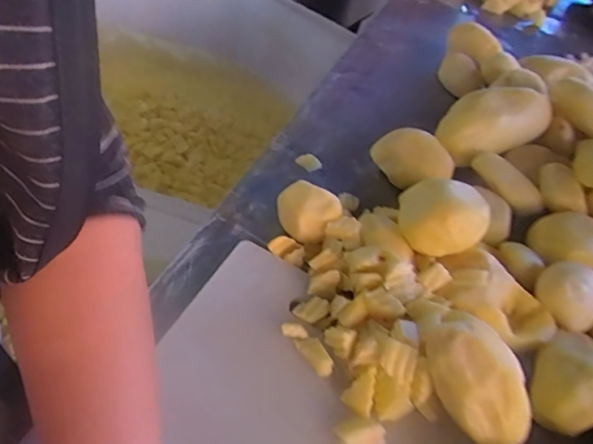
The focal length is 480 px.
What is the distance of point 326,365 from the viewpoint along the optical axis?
37.5 cm

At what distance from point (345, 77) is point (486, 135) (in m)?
0.225

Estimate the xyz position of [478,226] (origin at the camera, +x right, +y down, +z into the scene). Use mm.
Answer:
(153, 4, 424)

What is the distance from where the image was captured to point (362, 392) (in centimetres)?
36.0

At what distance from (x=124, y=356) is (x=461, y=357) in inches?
8.95

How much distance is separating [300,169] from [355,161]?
0.070m

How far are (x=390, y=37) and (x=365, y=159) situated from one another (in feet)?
1.046

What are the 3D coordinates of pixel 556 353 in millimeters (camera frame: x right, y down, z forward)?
(204, 104, 401)

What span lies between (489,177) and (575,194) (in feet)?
0.278

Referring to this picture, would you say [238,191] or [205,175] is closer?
[238,191]

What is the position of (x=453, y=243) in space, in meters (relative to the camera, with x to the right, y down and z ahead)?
(0.131, 0.018, 0.419)

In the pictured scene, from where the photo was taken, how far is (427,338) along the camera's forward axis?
0.369m

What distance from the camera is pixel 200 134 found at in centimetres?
107.3

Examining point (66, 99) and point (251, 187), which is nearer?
point (66, 99)

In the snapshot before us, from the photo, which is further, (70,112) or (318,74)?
(318,74)

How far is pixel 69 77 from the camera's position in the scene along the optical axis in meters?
0.161

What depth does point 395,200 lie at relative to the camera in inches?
20.18

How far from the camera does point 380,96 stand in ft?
2.184

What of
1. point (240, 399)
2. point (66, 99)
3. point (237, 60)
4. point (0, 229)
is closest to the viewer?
point (66, 99)

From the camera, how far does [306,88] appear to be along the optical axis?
1078 millimetres

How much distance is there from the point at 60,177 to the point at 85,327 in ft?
0.298

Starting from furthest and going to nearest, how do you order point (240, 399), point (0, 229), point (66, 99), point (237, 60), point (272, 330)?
point (237, 60)
point (272, 330)
point (240, 399)
point (0, 229)
point (66, 99)

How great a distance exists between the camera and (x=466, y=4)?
3.100ft
